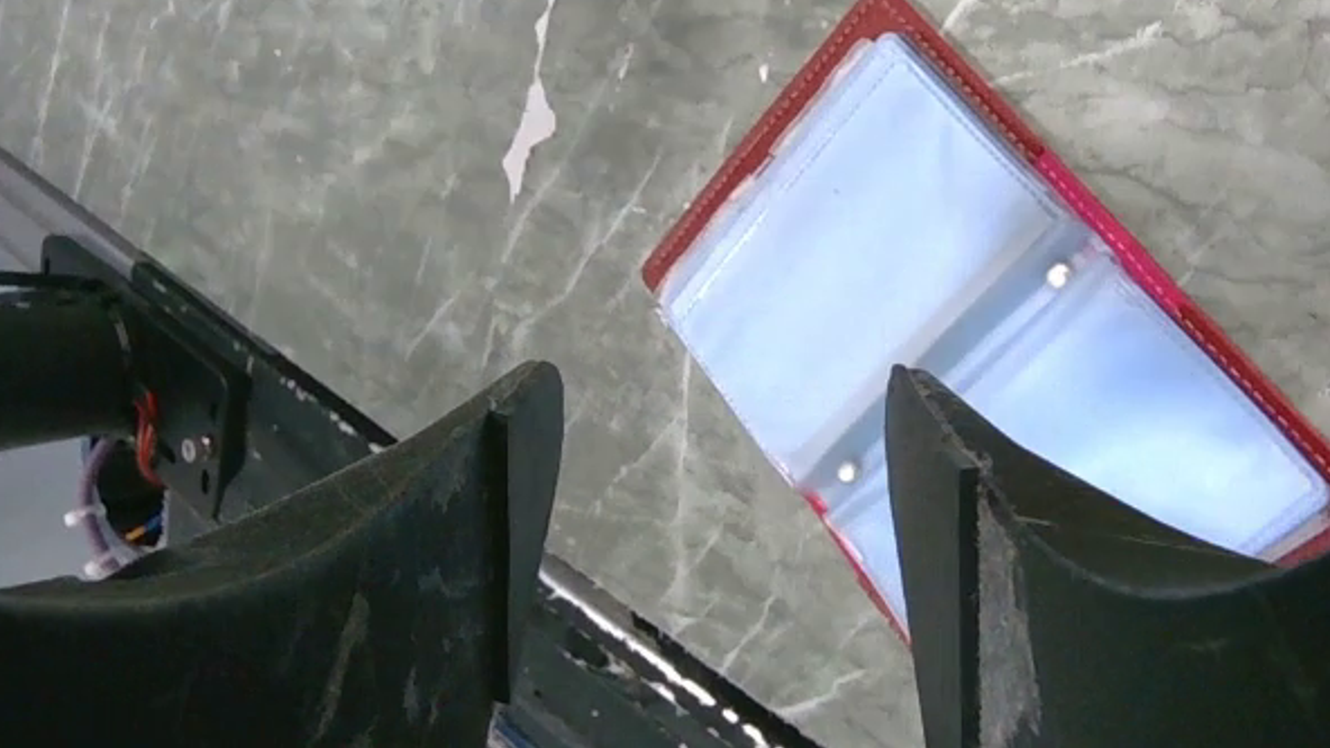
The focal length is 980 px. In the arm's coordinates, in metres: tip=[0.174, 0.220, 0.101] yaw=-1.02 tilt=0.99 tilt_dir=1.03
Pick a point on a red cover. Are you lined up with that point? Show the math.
Red cover: at (884, 14)
Where the gripper would land if lowered straight down: (948, 342)
Error right in the image ≈ -0.022 m
Error up in the image ≈ 0.076 m
Image right, in the arm's axes = (cos(yaw), sin(yaw)) = (cos(-1.02), sin(-1.02)) = (0.523, -0.852)
Image up, in the arm's axes = (-sin(yaw), cos(yaw)) = (0.852, 0.523)
Move = error right · image right + error up · image up = -0.022 · (0.523, -0.852) + 0.076 · (0.852, 0.523) = (0.053, 0.058) m
Goal = tip + move = (0.174, 0.220) + (0.053, 0.058) = (0.227, 0.278) m
Distance to move = √(0.053² + 0.058²) = 0.079 m
Lined up (within 0.02 m)? 0.079 ≥ 0.02, so no
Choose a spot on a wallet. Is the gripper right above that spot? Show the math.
Wallet: at (897, 239)
Where the gripper would land if lowered straight down: (948, 342)
Error right in the image ≈ -0.013 m
Error up in the image ≈ 0.023 m
Image right, in the arm's axes = (cos(yaw), sin(yaw)) = (cos(-1.02), sin(-1.02)) = (0.523, -0.852)
Image up, in the arm's axes = (-sin(yaw), cos(yaw)) = (0.852, 0.523)
Move = error right · image right + error up · image up = -0.013 · (0.523, -0.852) + 0.023 · (0.852, 0.523) = (0.013, 0.023) m
Goal = tip + move = (0.174, 0.220) + (0.013, 0.023) = (0.187, 0.243) m
Distance to move = √(0.013² + 0.023²) = 0.026 m
Lined up (within 0.02 m)? 0.026 ≥ 0.02, so no
